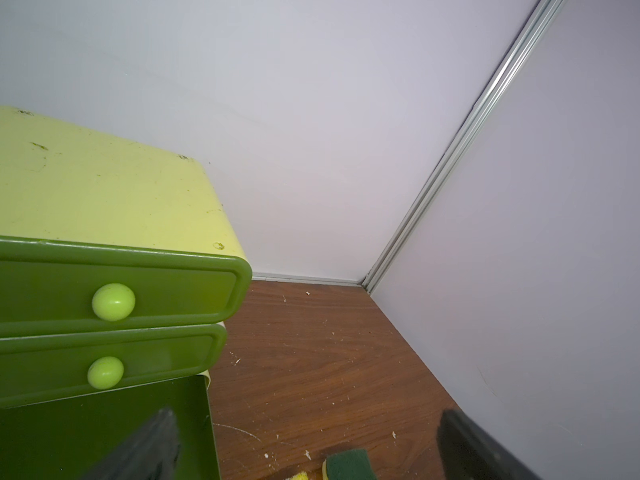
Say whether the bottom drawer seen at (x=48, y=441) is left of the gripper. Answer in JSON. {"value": true}
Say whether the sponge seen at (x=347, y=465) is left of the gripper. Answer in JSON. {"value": false}
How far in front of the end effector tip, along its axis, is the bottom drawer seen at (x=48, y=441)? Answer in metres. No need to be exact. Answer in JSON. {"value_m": 0.08}
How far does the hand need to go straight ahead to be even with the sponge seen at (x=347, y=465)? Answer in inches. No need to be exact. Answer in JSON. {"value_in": 5}
